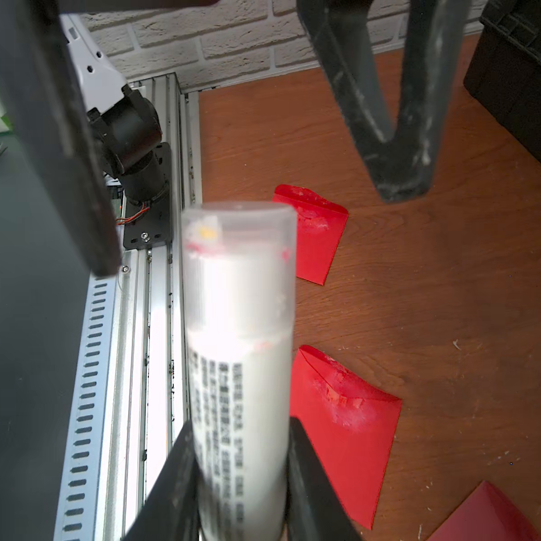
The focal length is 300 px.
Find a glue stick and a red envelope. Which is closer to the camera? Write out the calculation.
Glue stick: at (237, 237), depth ≈ 5.8 cm
Red envelope: at (346, 412), depth ≈ 30.0 cm
Depths: 5.8 < 30.0
Closer to the camera: glue stick
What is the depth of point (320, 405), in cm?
30.5
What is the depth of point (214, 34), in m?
0.606
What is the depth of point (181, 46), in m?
0.612
